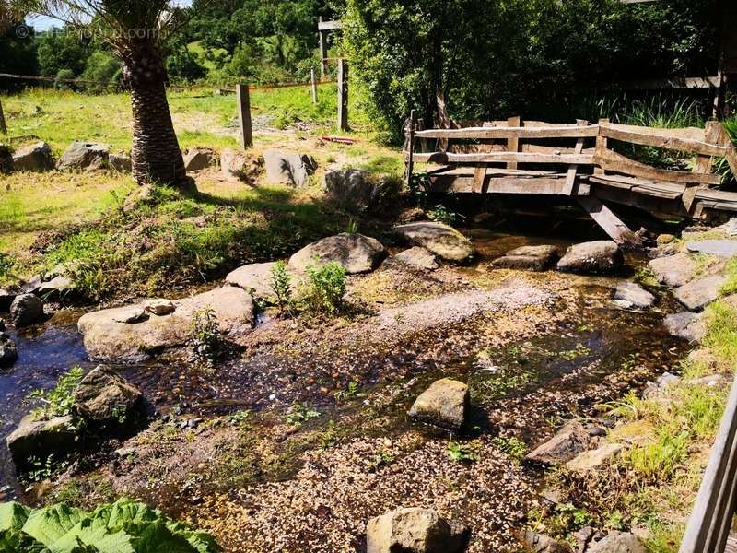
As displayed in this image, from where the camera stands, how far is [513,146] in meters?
10.8

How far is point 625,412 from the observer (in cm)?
513

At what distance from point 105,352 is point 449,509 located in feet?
14.8

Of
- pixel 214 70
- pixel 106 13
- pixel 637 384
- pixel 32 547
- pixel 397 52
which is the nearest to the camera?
pixel 32 547

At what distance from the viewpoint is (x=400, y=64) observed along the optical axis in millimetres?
13273

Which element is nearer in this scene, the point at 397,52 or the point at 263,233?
the point at 263,233

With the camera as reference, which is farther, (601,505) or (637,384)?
(637,384)

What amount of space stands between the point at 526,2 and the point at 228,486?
12.3 meters

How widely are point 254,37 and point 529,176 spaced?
2929 centimetres

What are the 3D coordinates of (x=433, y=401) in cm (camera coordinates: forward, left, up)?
(535, -61, -117)

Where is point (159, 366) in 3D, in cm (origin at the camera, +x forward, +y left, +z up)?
(657, 240, -103)

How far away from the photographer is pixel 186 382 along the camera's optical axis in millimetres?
6238

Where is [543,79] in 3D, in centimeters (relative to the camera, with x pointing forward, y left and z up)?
(1361, -417, 467)

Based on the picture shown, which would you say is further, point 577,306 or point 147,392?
point 577,306

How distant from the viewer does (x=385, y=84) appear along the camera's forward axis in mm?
13922

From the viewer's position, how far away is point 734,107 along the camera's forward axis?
12578mm

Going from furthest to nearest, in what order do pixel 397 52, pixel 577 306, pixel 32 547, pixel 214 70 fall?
pixel 214 70
pixel 397 52
pixel 577 306
pixel 32 547

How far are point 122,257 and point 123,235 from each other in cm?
66

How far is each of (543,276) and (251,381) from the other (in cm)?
485

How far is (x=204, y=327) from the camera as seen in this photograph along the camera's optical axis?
688 centimetres

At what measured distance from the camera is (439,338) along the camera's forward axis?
7.00 metres

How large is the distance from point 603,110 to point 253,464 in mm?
12145

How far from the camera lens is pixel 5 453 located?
510 cm
